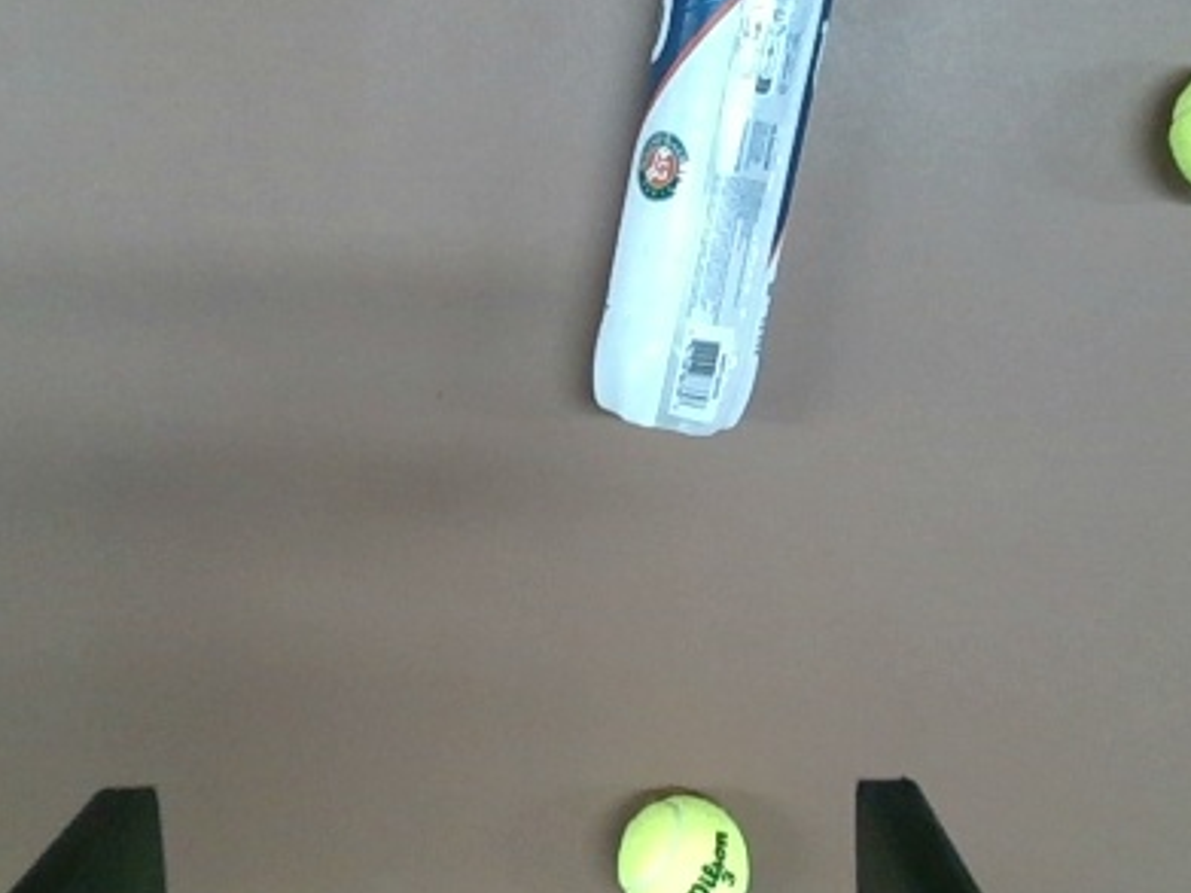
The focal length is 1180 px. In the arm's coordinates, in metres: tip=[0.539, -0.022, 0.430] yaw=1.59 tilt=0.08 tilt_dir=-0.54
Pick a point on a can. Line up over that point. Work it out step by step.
Can: at (747, 13)
Going straight down, the gripper lands at: (593, 343)
Error right in the image ≈ 0.067 m
Error up in the image ≈ 0.145 m
Image right, in the arm's axes = (cos(yaw), sin(yaw)) = (cos(1.59), sin(1.59)) = (-0.019, 1.000)
Image up, in the arm's axes = (-sin(yaw), cos(yaw)) = (-1.000, -0.019)
Move = error right · image right + error up · image up = 0.067 · (-0.019, 1.000) + 0.145 · (-1.000, -0.019) = (-0.146, 0.064) m
New position = tip + move = (0.539, -0.022) + (-0.146, 0.064) = (0.393, 0.042) m
Distance to move = √((-0.146)² + 0.064²) = 0.159 m
Lined up before the move (within 0.02 m)? 0.159 ≥ 0.02, so no
